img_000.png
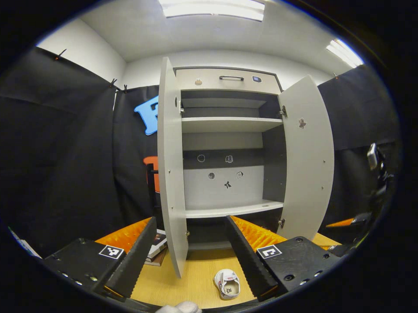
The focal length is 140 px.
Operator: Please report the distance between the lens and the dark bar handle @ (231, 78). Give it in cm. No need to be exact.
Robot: Approximately 53 cm.
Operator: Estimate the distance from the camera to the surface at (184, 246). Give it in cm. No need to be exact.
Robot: Approximately 39 cm.
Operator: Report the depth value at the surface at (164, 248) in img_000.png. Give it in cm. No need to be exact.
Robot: Approximately 56 cm.
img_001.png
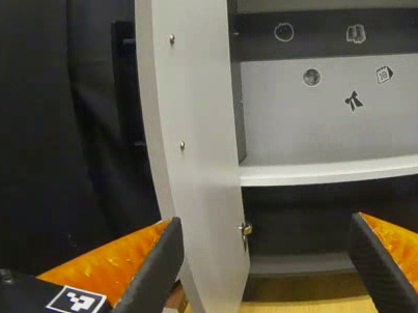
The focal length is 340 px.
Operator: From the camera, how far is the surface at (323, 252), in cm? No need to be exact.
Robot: Approximately 56 cm.
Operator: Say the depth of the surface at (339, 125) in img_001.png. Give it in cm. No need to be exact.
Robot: Approximately 66 cm.
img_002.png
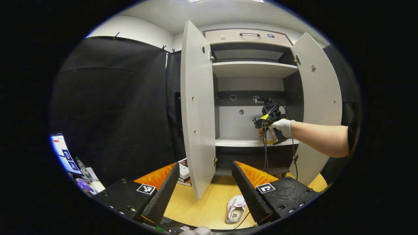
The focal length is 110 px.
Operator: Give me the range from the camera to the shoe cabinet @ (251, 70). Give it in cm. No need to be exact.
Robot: Approximately 46 cm.
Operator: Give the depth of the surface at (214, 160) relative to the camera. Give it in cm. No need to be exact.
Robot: Approximately 45 cm.
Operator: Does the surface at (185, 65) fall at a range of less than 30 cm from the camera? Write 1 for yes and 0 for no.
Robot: 1
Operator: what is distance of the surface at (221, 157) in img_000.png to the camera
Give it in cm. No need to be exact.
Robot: Approximately 75 cm.
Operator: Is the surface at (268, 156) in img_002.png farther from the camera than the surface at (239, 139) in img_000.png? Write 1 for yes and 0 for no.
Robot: 0
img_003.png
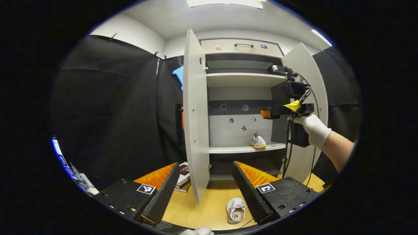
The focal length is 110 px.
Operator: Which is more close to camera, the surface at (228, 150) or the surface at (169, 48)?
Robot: The surface at (228, 150).
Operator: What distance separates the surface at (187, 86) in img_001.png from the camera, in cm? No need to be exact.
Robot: Approximately 28 cm.
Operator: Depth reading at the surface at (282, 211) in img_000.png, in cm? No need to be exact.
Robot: Approximately 54 cm.
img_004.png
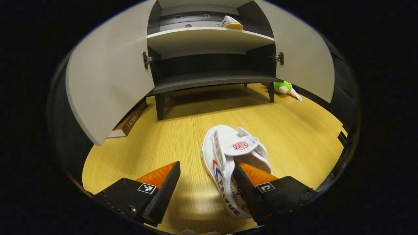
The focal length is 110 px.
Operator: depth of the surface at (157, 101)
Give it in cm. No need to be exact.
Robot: Approximately 30 cm.
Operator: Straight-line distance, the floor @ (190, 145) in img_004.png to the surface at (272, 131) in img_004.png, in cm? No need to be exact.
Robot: Approximately 21 cm.
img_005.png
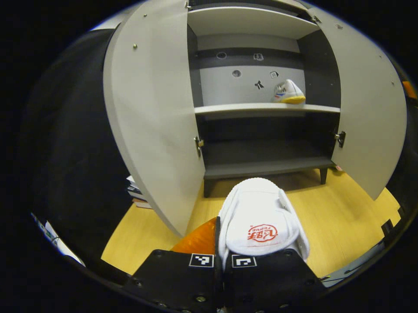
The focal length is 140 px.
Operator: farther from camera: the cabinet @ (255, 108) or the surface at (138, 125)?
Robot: The cabinet @ (255, 108).
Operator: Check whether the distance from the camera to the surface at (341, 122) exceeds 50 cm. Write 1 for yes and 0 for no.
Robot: 0
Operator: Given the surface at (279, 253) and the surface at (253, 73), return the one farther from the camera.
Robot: The surface at (253, 73).
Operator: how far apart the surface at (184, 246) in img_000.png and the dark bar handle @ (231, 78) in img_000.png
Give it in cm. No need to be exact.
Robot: Approximately 80 cm.
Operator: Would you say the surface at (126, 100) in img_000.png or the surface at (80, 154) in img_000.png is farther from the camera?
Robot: The surface at (126, 100) in img_000.png.
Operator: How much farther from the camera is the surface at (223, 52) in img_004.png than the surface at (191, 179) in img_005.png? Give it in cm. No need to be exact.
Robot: 14 cm.
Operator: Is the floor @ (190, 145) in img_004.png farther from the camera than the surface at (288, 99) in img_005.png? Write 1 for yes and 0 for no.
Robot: 0
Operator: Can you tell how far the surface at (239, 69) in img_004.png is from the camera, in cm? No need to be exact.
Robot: Approximately 47 cm.
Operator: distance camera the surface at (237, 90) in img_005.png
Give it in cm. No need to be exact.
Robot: Approximately 49 cm.
